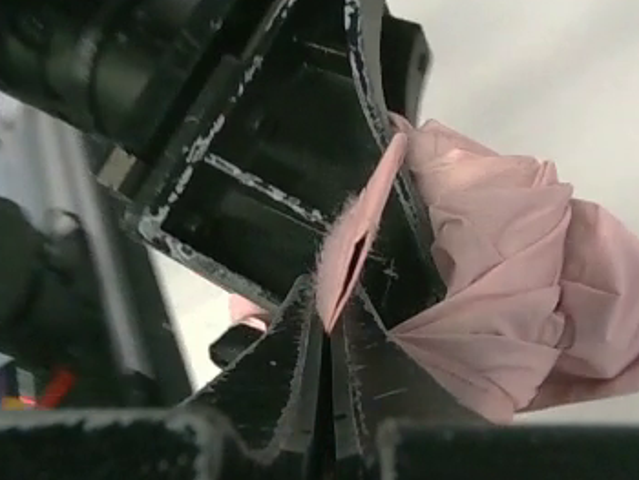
Give the depth of pixel (252, 223) relative to the camera. Use millimetres. Just the number.
Answer:
178
Camera distance of pixel (267, 157)? Use millimetres. Just the number.
Answer:
182
What is the distance between pixel (559, 19) and pixel (247, 106), measured point to point? Use millimetres. Just the number.
Answer:
429
Is the separation between pixel (628, 92) and the camera under 190mm? Write 1 for yes and 0 for no.
Answer:
0
Find which of pixel (247, 106) and pixel (559, 19) lies farther from the camera.
Answer:
pixel (559, 19)
farther from camera: pixel (574, 55) or pixel (145, 170)?
Answer:
pixel (574, 55)
